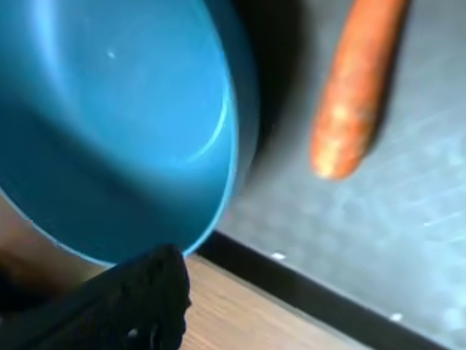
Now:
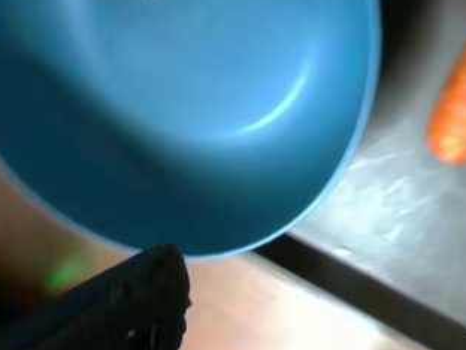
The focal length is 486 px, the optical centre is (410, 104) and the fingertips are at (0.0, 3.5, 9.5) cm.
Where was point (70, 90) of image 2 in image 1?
[63, 137]
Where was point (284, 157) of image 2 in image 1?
[215, 179]
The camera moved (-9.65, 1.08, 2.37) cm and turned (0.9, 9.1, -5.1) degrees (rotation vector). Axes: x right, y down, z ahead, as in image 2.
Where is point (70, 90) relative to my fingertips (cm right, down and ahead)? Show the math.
Same point in image 1: (63, 137)
Lens distortion: small
With the camera's turn undone = (63, 137) rotated by (-0.9, -9.1, 5.1) degrees = (-72, 111)
Parallax in x = -72 − 70 = -142 px
Pixels from centre = -72 − 410 = -482 px
Depth = (focal length × move right − pixels from centre × move ahead) ÷ parallax = (486 × (-9.65) − (-482) × 2.37) ÷ (-142) = (-4689.9 − (-1142.34)) ÷ (-142) = -3547.56 ÷ (-142) = 25.0 cm
Right of the camera ≈ -17.7 cm
Down from the camera ≈ -0.7 cm
Offset = (right, down, depth) − fingertips = (-17.7, -0.7, 25.0) − (0.0, 3.5, 9.5) = (-17.7, -4.2, 15.5) cm
If I closed now, would that point be between the fingertips? no
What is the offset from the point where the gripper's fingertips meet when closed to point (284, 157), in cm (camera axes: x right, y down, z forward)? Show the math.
Same point in image 1: (215, 179)
Lens distortion: small
With the camera's turn undone = (215, 179) rotated by (-0.9, -9.1, 5.1) degrees = (111, 171)
Parallax in x = 111 − 284 = -173 px
Pixels from centre = 111 − 410 = -299 px
Depth = (focal length × move right − pixels from centre × move ahead) ÷ parallax = (486 × (-9.65) − (-299) × 2.37) ÷ (-173) = (-4689.9 − (-708.63)) ÷ (-173) = -3981.27 ÷ (-173) = 23.0 cm
Right of the camera = (x − centre x) × depth ÷ focal length = (284 − 410) × 23.0 ÷ 486 = -6.0 cm
Down from the camera = (y − centre y) × depth ÷ focal length = (157 − 104) × 23.0 ÷ 486 = 2.5 cm
Offset = (right, down, depth) − fingertips = (-6.0, 2.5, 23.0) − (0.0, 3.5, 9.5) = (-6.0, -1.0, 13.5) cm
If I closed now, would that point be between the fingertips? no
